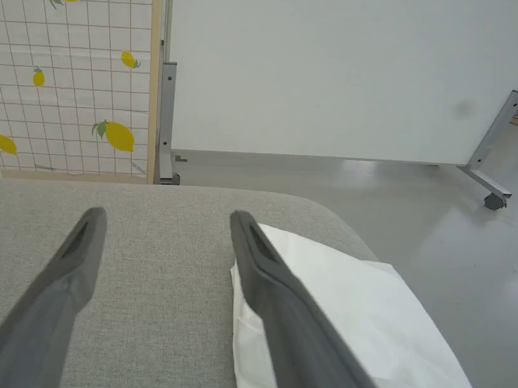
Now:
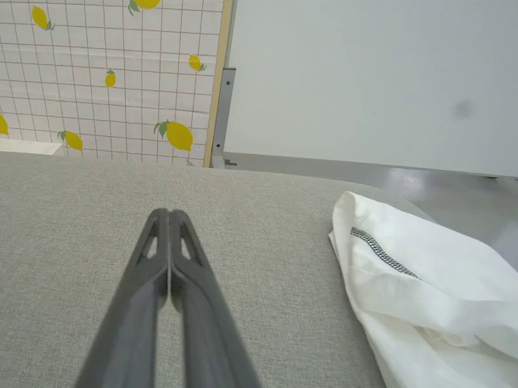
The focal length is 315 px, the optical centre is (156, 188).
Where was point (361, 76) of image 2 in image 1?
[303, 69]
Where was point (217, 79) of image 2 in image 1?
[154, 76]
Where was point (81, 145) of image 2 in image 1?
[15, 149]
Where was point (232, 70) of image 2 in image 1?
[173, 65]
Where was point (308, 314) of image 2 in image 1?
[186, 381]
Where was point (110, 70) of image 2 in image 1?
[37, 68]
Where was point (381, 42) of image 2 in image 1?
[321, 34]
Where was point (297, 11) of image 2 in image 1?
[235, 2]
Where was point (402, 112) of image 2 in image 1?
[344, 104]
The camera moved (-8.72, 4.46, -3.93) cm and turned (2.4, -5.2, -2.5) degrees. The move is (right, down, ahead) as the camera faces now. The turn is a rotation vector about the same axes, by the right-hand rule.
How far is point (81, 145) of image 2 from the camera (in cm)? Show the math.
In image 1: (15, 149)
Lens distortion: small
Corrected for the turn = (15, 149) rotated by (-2.4, 5.2, 2.5) degrees = (50, 158)
Shift in x = 50 − 81 = -31 px
Pixels from centre = 50 − 156 = -106 px
Depth = (focal length × move right − pixels from centre × move ahead) ÷ shift = (315 × (-8.72) − (-106) × (-3.93)) ÷ (-31) = (-2746.8 − 416.58) ÷ (-31) = -3163.38 ÷ (-31) = 102.0 cm
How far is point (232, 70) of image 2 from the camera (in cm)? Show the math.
In image 1: (173, 65)
Lens distortion: small
Corrected for the turn = (173, 65) rotated by (-2.4, 5.2, 2.5) degrees = (206, 80)
Shift in x = 206 − 232 = -26 px
Pixels from centre = 206 − 156 = 50 px
Depth = (focal length × move right − pixels from centre × move ahead) ÷ shift = (315 × (-8.72) − 50 × (-3.93)) ÷ (-26) = (-2746.8 − (-196.5)) ÷ (-26) = -2550.3 ÷ (-26) = 98.1 cm
